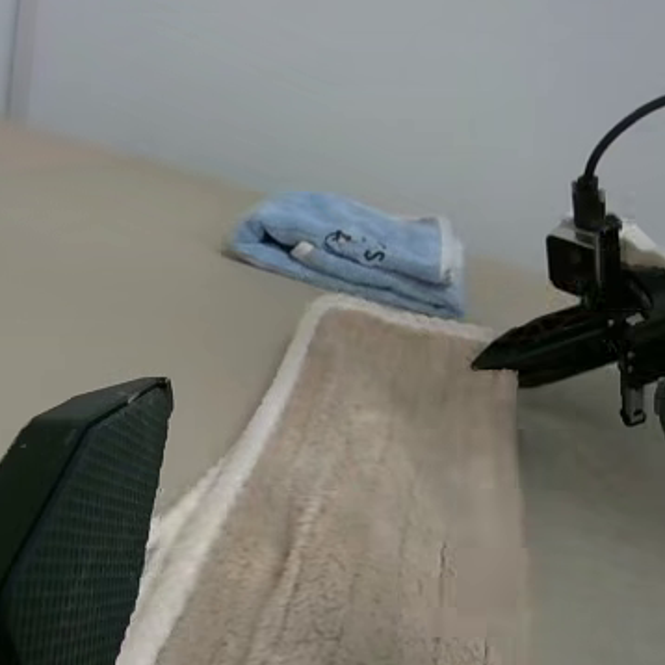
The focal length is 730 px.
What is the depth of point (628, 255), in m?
0.365
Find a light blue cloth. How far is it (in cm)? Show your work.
Location: (331, 242)
Edges: (238, 225), (463, 271)
Size in the image = √((463 − 238)² + (271 − 225)²) = 230 px
Physical size ≈ 15.3 cm
Depth = focal length × physical size ÷ size in the image = 730 × 15.3 ÷ 230 = 48.6 cm
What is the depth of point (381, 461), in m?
0.277
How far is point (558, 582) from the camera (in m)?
0.232
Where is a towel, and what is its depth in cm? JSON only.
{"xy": [327, 619], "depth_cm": 19.2}
